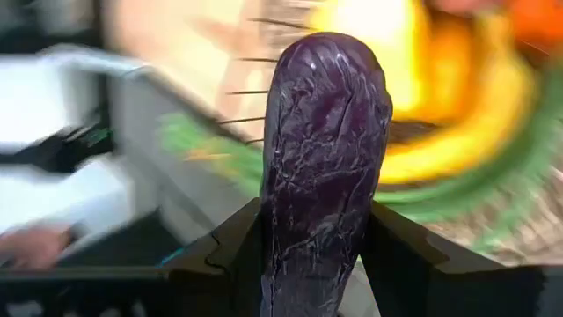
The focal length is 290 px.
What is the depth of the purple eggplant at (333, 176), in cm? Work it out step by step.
Real size ≈ 3.3 cm
Endpoints: (263, 172), (376, 180)
Size in the image = sqrt((376 - 263)^2 + (180 - 172)^2) = 113 px
Distance from the camera = focal length * real size / size in the image = 290 * 3.3 / 113 = 8.5 cm
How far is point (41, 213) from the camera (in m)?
2.269
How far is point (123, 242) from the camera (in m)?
2.270
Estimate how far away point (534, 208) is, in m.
0.225
